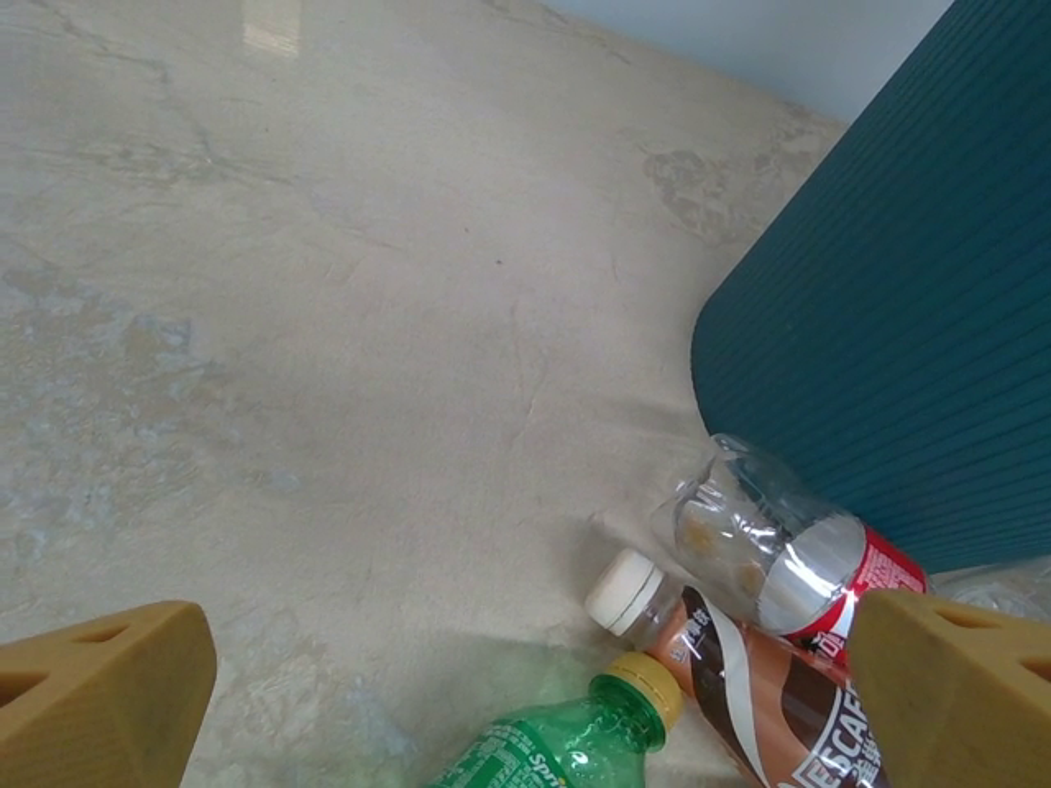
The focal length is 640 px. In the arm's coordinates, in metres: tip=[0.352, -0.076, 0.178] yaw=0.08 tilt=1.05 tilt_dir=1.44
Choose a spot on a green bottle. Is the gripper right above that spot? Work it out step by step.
Green bottle: pixel (588, 742)
Where the gripper would land: (363, 714)
Gap right in the picture: about 0.067 m
Gap up in the picture: about -0.008 m
Picture right, in the arm's axes = (cos(yaw), sin(yaw)) = (cos(0.08), sin(0.08)) = (0.997, 0.080)
Picture up, in the arm's axes = (-sin(yaw), cos(yaw)) = (-0.080, 0.997)
Move = gap right * picture right + gap up * picture up = 0.067 * (0.997, 0.080) + (-0.008) * (-0.080, 0.997) = (0.067, -0.003) m
Goal = tip + move = (0.352, -0.076) + (0.067, -0.003) = (0.419, -0.079) m
Distance to move = sqrt(0.067^2 + (-0.003)^2) = 0.067 m
Lined up (within 0.02 m)? 0.067 >= 0.02, so no
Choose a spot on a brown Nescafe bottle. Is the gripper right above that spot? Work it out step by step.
Brown Nescafe bottle: pixel (782, 706)
Where the gripper would land: (363, 714)
Gap right in the picture: about 0.140 m
Gap up in the picture: about 0.004 m
Picture right, in the arm's axes = (cos(yaw), sin(yaw)) = (cos(0.08), sin(0.08)) = (0.997, 0.080)
Picture up, in the arm's axes = (-sin(yaw), cos(yaw)) = (-0.080, 0.997)
Move = gap right * picture right + gap up * picture up = 0.140 * (0.997, 0.080) + 0.004 * (-0.080, 0.997) = (0.139, 0.015) m
Goal = tip + move = (0.352, -0.076) + (0.139, 0.015) = (0.491, -0.061) m
Distance to move = sqrt(0.139^2 + 0.015^2) = 0.140 m
Lined up (within 0.02 m)? 0.140 >= 0.02, so no
